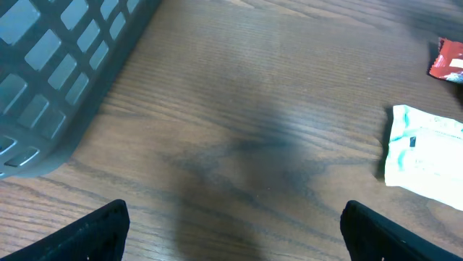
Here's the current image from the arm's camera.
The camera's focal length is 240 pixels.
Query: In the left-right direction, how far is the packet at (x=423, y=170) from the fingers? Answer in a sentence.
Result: The lateral move that lines the hand up with the packet at (x=423, y=170) is 17.0cm to the right.
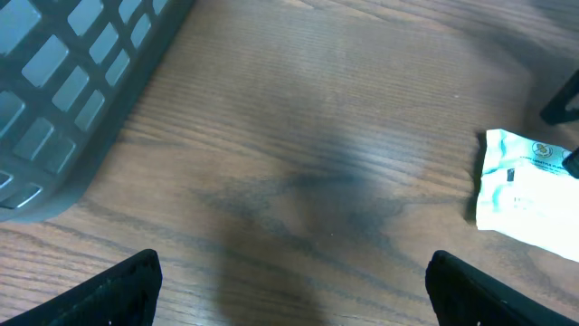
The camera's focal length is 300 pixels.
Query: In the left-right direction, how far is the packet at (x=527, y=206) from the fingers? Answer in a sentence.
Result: The lateral move that lines the hand up with the packet at (x=527, y=206) is 17.1cm to the right.
